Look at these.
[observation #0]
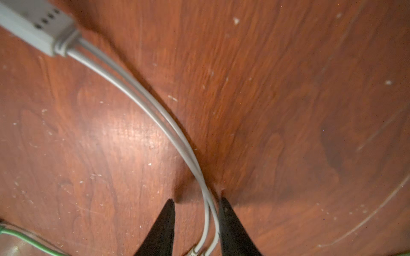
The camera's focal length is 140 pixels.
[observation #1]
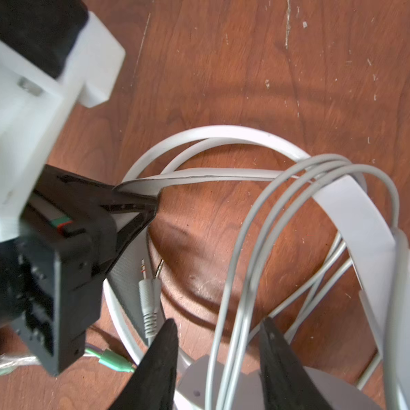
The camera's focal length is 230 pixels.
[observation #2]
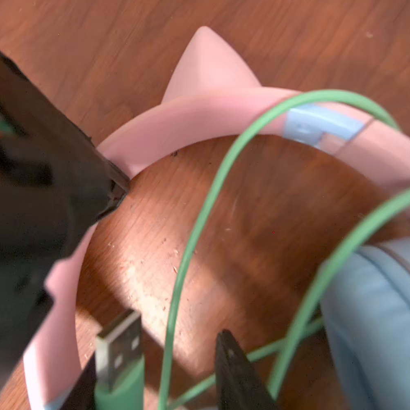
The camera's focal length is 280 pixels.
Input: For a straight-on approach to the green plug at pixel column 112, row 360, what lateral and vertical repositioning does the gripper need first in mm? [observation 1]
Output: 94 to the left and 131 down
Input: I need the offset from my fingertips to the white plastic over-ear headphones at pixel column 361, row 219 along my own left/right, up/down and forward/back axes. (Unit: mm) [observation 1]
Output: 68 to the right, 32 up and 28 forward
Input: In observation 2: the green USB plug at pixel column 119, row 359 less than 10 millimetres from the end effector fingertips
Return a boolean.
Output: false
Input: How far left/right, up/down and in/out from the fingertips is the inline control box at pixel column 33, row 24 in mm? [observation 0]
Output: 56 to the left, 94 up and 1 back
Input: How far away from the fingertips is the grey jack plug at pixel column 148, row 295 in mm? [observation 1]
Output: 84
